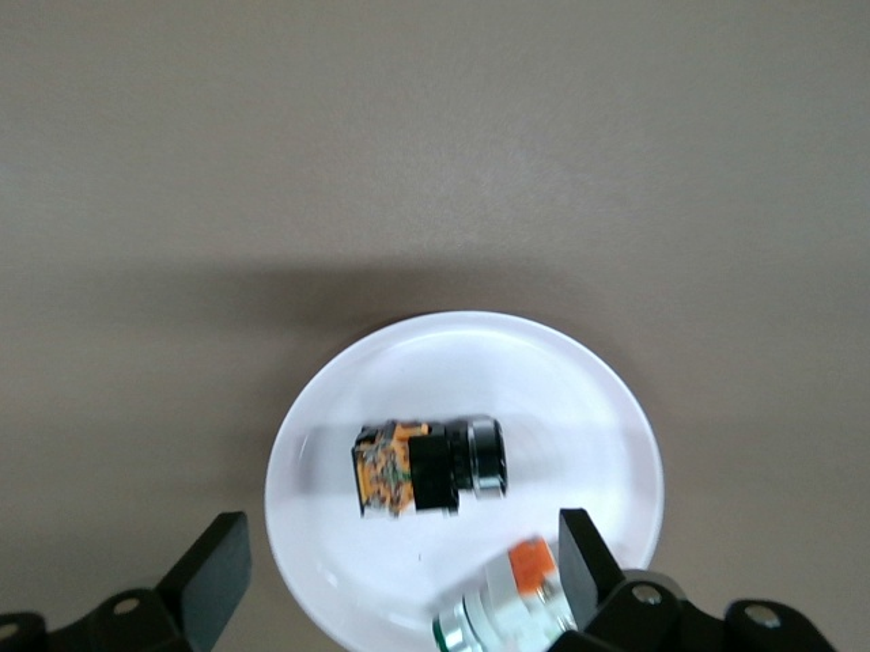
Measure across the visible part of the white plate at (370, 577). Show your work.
Physical size ~ 18.6 cm
Edge pixels: (270, 543), (634, 400)
Apparent size = sqrt((634 - 270)**2 + (543 - 400)**2) = 391 px
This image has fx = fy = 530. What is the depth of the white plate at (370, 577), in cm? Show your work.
Depth = focal length * physical size / apparent size = 530 * 18.6 / 391 = 25.2 cm
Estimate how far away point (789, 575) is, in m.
0.28
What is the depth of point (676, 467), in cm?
26.8
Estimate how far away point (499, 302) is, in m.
0.25
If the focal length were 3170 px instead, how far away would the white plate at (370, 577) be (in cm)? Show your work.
Depth = focal length * physical size / apparent size = 3170 * 18.6 / 391 = 150.8 cm
